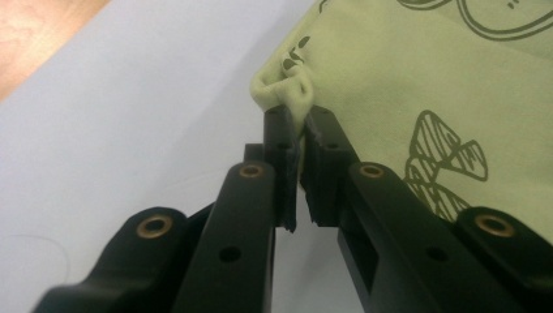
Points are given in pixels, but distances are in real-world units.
how far apart pixel (x=243, y=121) and pixel (x=137, y=20)
approx. 103 millimeters

What is the distance between pixel (x=111, y=110) and pixel (x=214, y=124), measured point to point?
approx. 62 millimeters

Could you estimate how far pixel (x=330, y=238) is from the camera?
approx. 146 millimeters

Pixel (x=137, y=20) vs pixel (x=3, y=127): is the first one nearer the camera? True or false?
false

How far does the camera sit from pixel (x=214, y=124)?
approx. 164 millimeters

How much distance separates the camera from pixel (x=71, y=157)?
approx. 156 millimeters

